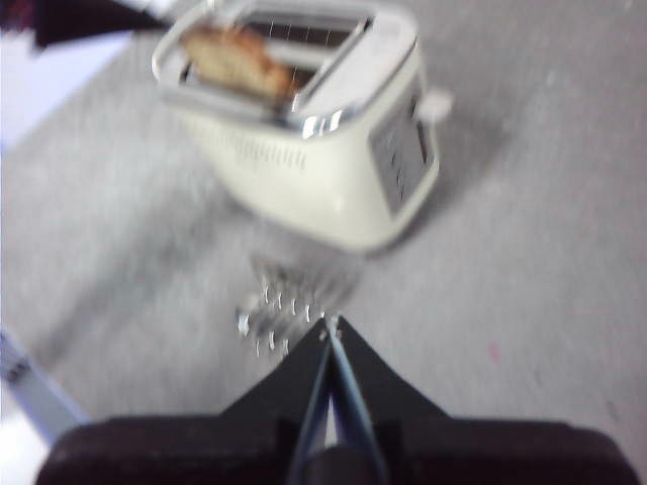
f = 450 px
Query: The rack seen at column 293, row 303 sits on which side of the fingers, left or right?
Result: left
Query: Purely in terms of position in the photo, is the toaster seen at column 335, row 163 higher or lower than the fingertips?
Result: higher
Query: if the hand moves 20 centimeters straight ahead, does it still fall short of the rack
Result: yes
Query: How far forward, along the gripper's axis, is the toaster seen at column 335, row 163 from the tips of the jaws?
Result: 25.5 centimeters
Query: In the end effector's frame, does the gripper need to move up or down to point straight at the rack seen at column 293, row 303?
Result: down
